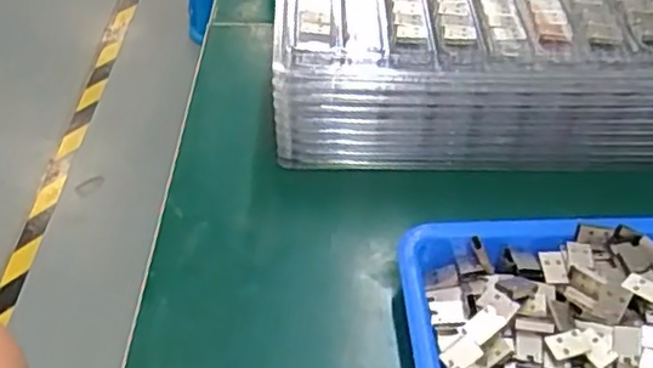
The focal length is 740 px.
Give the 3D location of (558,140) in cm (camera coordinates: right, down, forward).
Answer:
(13.9, -2.8, 45.3)

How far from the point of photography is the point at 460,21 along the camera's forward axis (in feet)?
1.47

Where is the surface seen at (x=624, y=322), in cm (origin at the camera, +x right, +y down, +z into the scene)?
(13.8, 6.3, 36.3)

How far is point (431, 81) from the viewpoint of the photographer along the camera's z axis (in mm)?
420

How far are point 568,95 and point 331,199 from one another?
0.490 feet

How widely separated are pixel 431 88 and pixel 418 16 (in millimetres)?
55

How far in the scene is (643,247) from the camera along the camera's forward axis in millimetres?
390

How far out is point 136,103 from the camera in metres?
2.00

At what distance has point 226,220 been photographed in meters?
0.43

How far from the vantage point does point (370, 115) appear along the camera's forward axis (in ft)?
1.44

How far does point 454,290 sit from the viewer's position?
38.8cm

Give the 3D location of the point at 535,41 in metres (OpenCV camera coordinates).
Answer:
(0.123, -0.085, 0.437)

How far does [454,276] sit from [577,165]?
0.406ft

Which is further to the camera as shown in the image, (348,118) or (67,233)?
(67,233)

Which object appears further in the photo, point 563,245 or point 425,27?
point 425,27

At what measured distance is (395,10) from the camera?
45.2 centimetres

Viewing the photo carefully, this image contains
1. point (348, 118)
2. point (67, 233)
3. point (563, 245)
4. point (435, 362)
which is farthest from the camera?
point (67, 233)

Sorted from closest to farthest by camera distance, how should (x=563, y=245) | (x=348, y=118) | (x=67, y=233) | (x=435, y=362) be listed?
(x=435, y=362) → (x=563, y=245) → (x=348, y=118) → (x=67, y=233)

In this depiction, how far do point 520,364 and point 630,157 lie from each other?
0.569ft

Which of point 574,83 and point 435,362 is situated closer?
point 435,362

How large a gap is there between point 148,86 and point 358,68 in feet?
5.42

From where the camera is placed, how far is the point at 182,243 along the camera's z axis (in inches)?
16.87

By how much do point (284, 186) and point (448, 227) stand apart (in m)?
0.11
